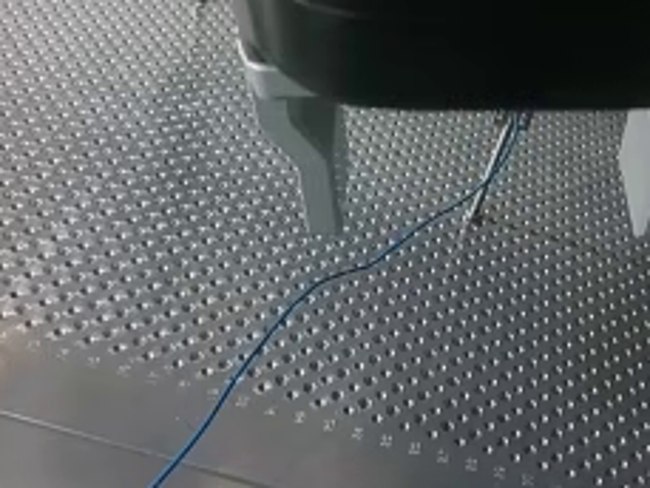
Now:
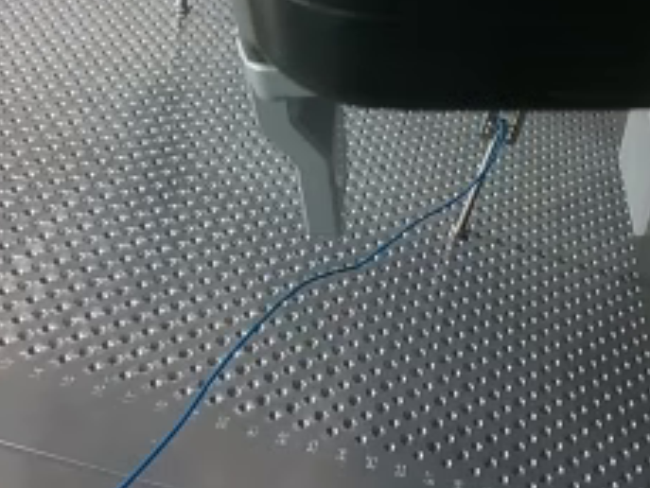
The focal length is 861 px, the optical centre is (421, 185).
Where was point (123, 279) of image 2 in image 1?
[145, 263]
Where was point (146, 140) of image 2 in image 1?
[166, 127]
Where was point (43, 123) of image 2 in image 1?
[67, 111]
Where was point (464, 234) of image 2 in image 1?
[477, 219]
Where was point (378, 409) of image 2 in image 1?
[393, 390]
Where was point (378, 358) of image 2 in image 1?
[393, 340]
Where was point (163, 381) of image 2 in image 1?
[185, 361]
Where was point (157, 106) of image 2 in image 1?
[177, 94]
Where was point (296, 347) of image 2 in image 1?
[313, 329]
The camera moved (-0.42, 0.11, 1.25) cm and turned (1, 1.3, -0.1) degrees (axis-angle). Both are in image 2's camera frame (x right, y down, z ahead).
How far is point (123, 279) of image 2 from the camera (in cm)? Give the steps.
In image 1: (145, 263)
Lens distortion: small
Corrected for the turn = (145, 263) rotated by (-1, -1.3, 0.1) degrees = (123, 278)
Shift in y = 278 - 279 = -1 px, too small to triangulate
Depth ≈ 62.7 cm
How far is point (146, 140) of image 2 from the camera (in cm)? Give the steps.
In image 1: (166, 127)
Lens distortion: small
Corrected for the turn = (166, 127) rotated by (-1, -1.3, 0.1) degrees = (145, 141)
Shift in x = 145 - 146 = -1 px, too small to triangulate
Depth ≈ 75.6 cm
